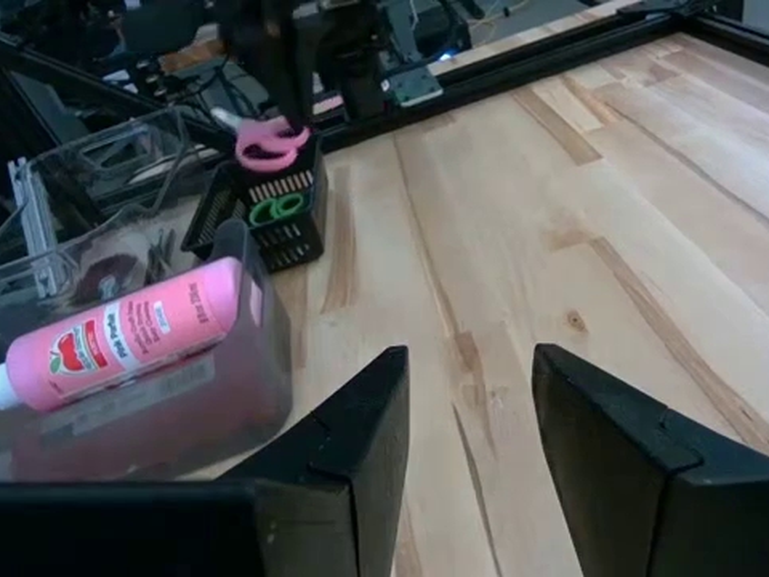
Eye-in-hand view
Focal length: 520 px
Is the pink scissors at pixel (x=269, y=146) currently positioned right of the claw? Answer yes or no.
No.

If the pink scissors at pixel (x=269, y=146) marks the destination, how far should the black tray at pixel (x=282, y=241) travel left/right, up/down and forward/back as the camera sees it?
Left: 0.7 centimetres, up: 7.3 centimetres, back: 1.3 centimetres.

